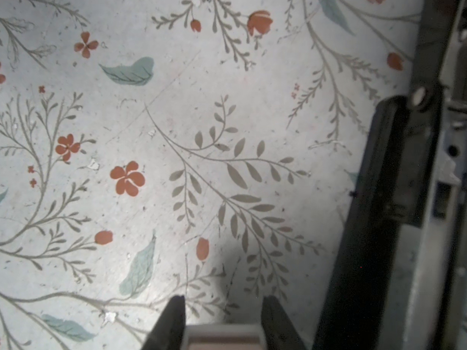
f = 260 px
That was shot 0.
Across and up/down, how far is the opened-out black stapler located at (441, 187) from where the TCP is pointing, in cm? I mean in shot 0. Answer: Translate 7.0 centimetres right and 4.5 centimetres up.
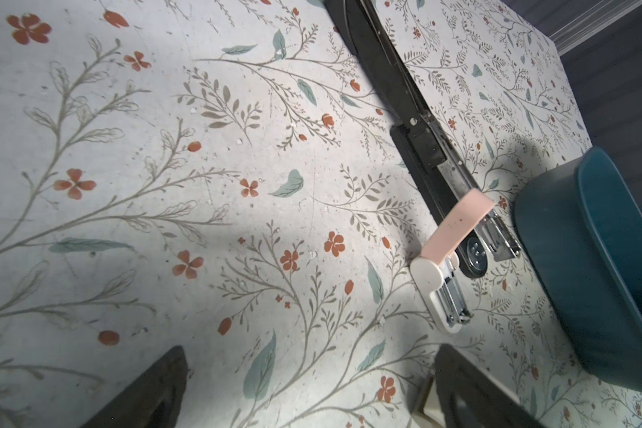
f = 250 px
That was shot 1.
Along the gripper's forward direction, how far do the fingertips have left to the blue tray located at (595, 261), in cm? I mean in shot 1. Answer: The blue tray located at (595, 261): 13.1 centimetres.
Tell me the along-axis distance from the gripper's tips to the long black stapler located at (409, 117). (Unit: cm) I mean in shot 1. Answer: That'd be 17.2 centimetres.
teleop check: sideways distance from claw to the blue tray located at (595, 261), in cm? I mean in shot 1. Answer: 27.2 centimetres right, roughly.
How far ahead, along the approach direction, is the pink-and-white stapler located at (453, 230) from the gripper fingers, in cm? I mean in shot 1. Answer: Roughly 8.0 centimetres.
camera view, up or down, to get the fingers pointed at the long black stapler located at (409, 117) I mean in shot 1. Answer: Direction: up.
